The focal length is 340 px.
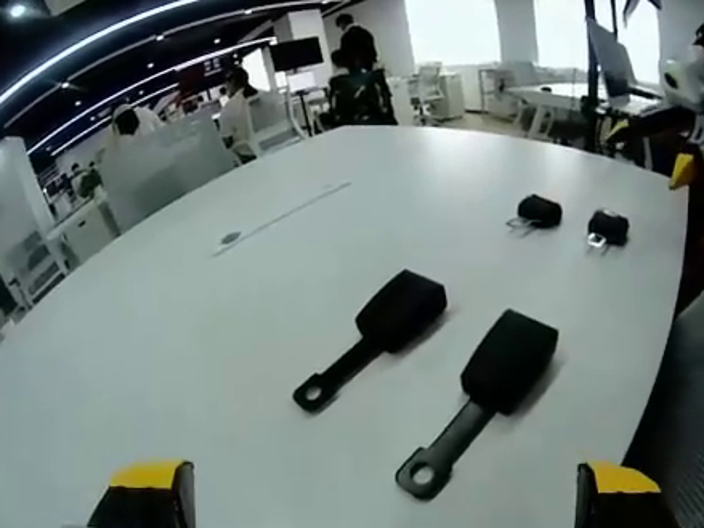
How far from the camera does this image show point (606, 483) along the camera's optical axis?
0.205 feet

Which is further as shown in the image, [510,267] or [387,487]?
[510,267]

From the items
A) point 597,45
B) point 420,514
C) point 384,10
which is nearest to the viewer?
point 420,514

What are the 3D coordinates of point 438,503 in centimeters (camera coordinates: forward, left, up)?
(16.8, -5.2, -14.8)

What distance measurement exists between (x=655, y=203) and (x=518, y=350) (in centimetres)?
44.7

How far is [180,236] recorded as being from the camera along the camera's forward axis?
0.649 m

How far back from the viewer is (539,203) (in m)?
0.385

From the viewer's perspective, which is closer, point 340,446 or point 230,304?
point 340,446

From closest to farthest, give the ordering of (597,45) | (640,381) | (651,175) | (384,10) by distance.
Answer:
(640,381) → (651,175) → (597,45) → (384,10)

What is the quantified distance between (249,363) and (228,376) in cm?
2.5

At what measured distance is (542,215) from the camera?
1.238 ft

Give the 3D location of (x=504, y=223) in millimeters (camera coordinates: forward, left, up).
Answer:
(409, -196, 56)

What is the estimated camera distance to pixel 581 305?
26.8 cm

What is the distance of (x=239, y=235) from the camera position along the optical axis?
56.1cm

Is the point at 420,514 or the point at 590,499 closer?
the point at 590,499

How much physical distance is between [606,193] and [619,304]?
0.285 meters

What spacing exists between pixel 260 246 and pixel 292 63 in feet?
10.033

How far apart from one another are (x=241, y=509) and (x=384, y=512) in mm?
105

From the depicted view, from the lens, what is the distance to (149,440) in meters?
0.252

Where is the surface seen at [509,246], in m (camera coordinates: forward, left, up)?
(0.367, -0.182, 0.023)

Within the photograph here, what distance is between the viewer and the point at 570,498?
0.464 ft

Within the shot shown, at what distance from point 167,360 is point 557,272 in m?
0.445

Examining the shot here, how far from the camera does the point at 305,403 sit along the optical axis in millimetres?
252
